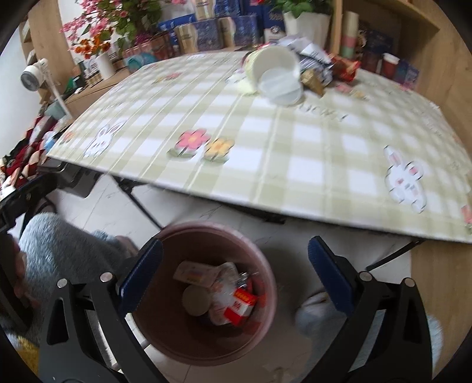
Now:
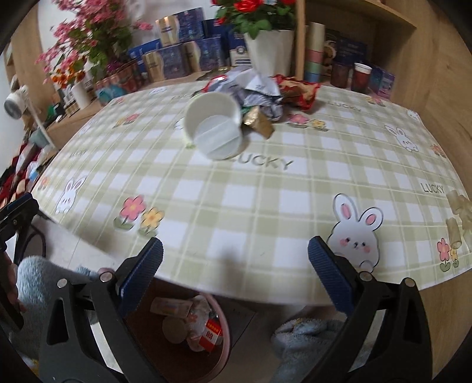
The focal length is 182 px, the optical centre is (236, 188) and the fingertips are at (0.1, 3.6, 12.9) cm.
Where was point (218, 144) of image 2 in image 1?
[283, 90]
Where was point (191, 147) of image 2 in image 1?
[250, 95]
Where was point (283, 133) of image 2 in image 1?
[334, 96]
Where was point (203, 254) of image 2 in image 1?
[283, 179]
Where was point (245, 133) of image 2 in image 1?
[303, 88]
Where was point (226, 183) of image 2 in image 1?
[293, 122]
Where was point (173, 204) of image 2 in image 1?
[242, 134]
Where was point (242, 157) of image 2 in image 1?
[302, 107]
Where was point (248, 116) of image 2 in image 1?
[305, 75]
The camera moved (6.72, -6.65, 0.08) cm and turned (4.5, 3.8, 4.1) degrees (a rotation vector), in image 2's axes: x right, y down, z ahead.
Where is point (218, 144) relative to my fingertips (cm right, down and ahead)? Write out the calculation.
Match in image 1: (283, 90)
Lens distortion: too large to triangulate
Depth by eye ≈ 24.8 cm
Right of the camera ≈ -2.6 cm
Down from the camera ≈ -6.2 cm
From the fingertips = (right, down, depth) − fingertips = (-2.6, -6.2, 24.8) − (0.1, 3.6, 12.9) = (-2.7, -9.8, 11.9) cm
Would closing now pinch that exact spot? no
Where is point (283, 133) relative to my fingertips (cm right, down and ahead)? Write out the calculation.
Match in image 1: (334, 96)
Lens distortion: too large to triangulate
Depth by eye ≈ 28.8 cm
Right of the camera ≈ 7.9 cm
Down from the camera ≈ -9.3 cm
From the fingertips = (right, down, depth) − fingertips = (7.9, -9.3, 28.8) − (0.1, 3.6, 12.9) = (7.8, -12.9, 15.9) cm
Would closing now pinch that exact spot? no
